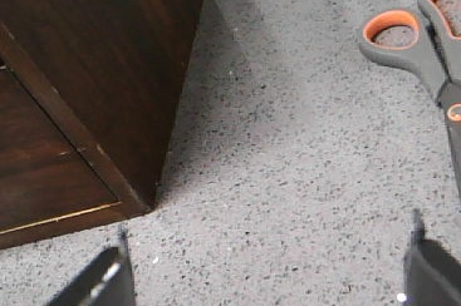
hmm, the scissors... left of my hand or right?
Options: left | right
=> right
Please estimate how far the scissors lies ahead of the gripper tips along its pointing axis.
Options: 0.159 m | 0.226 m | 0.319 m | 0.452 m
=> 0.226 m
